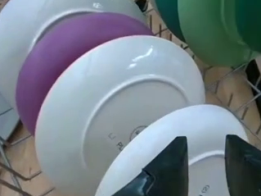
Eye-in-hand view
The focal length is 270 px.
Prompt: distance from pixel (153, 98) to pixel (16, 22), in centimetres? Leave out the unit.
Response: 17.5

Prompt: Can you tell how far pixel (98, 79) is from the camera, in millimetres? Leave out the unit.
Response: 258

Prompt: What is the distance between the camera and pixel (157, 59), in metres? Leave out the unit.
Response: 0.280

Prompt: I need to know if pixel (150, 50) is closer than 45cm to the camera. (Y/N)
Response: Y

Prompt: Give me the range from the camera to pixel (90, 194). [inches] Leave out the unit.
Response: 11.9

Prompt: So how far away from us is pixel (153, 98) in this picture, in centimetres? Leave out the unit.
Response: 28.5

